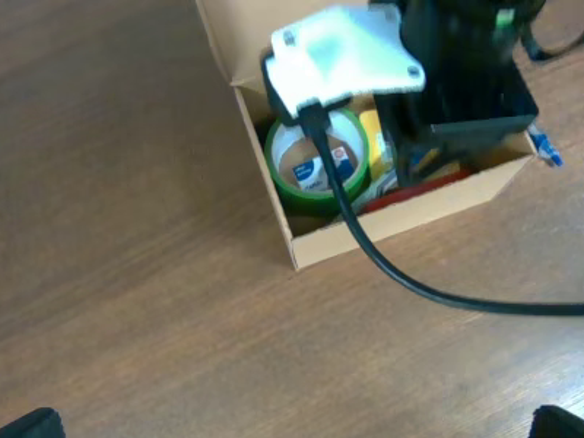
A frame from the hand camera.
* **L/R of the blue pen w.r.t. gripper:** right
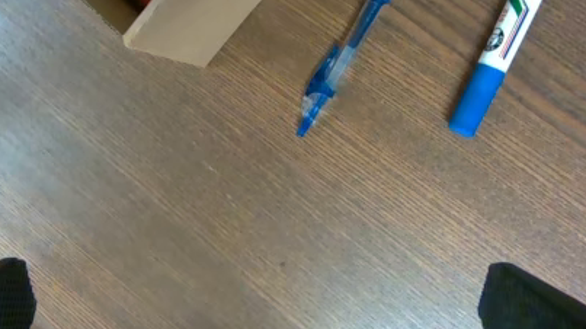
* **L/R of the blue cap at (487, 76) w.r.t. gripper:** right
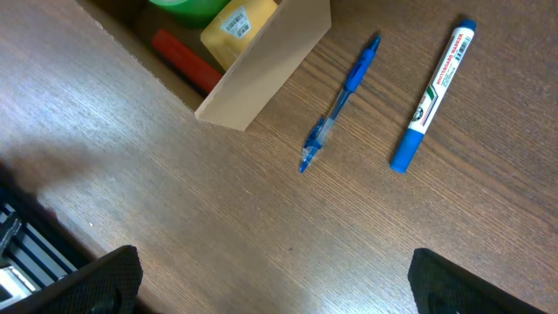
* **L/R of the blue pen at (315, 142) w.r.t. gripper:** right
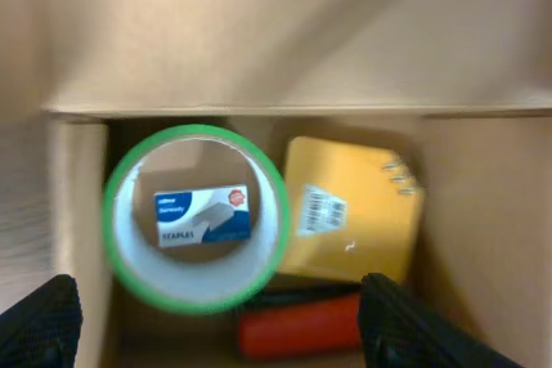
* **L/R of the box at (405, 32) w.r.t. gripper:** right
